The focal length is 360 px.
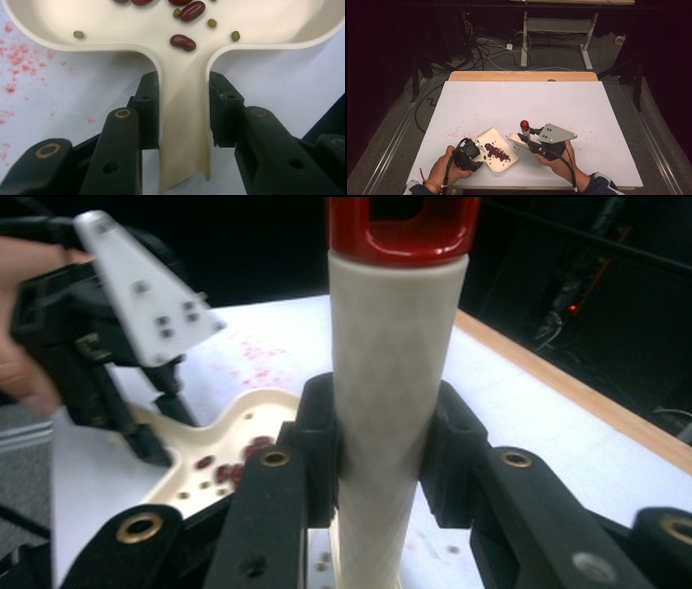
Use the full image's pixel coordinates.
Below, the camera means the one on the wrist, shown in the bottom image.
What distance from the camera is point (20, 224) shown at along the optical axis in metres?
0.187

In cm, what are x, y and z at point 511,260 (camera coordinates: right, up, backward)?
(59.7, 47.7, -126.8)

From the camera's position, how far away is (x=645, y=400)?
1.478 m

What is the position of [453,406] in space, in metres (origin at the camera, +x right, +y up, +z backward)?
(0.026, -0.003, -0.085)

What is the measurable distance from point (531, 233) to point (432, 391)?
1405 mm

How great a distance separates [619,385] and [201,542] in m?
1.967

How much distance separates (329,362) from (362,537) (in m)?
0.316

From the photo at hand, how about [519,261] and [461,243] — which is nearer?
[461,243]

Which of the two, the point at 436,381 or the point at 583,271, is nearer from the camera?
the point at 436,381

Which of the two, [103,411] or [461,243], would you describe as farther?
[103,411]

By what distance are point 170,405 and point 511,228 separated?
1300 mm

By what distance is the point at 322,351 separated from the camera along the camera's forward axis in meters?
0.425

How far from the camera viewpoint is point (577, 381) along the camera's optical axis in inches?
19.46

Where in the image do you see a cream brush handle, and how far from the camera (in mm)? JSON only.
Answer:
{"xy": [392, 360], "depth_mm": 69}

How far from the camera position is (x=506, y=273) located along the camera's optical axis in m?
1.302

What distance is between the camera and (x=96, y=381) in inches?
8.14

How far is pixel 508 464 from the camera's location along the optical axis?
0.227ft

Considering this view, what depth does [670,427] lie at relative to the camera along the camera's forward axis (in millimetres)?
1397

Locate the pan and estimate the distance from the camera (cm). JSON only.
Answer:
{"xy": [247, 415], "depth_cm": 31.5}
